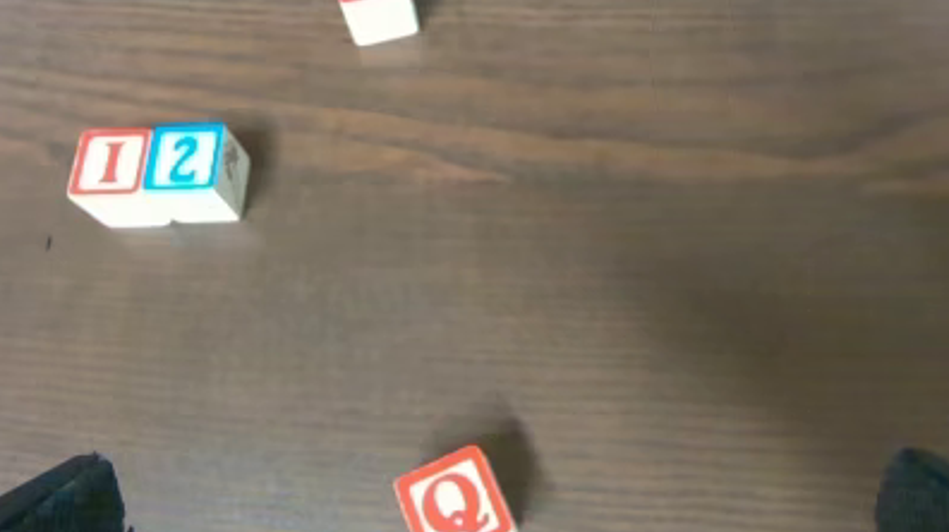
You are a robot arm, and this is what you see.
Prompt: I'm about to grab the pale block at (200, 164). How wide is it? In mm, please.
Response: 39

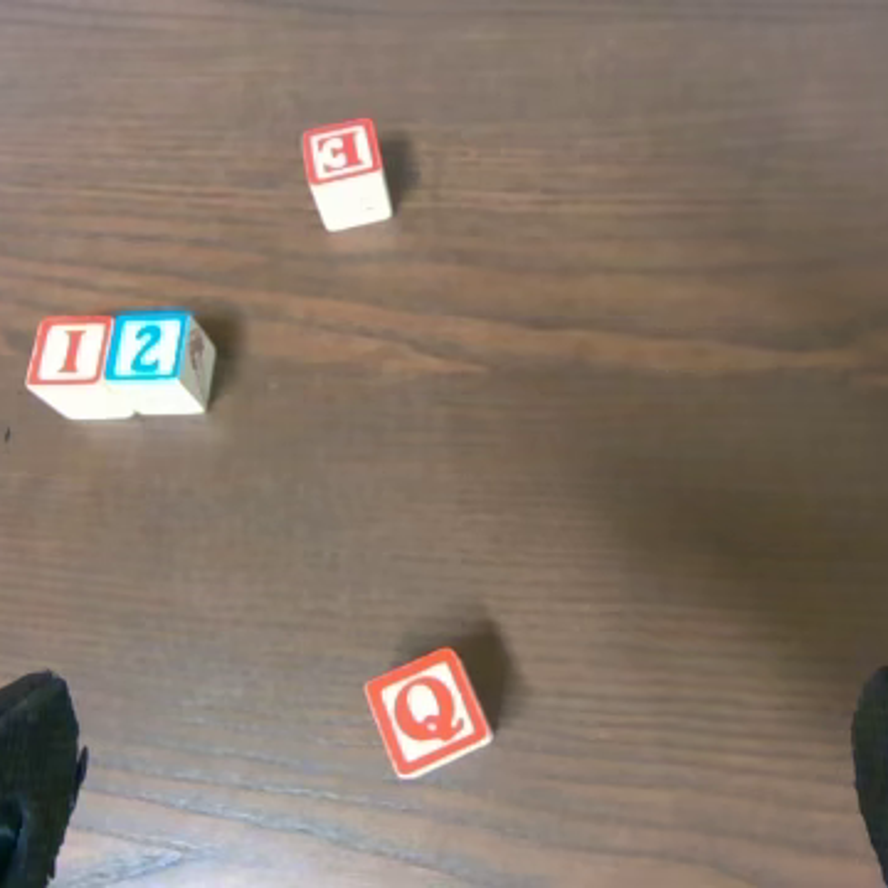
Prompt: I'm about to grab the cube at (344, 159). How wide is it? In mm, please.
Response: 31

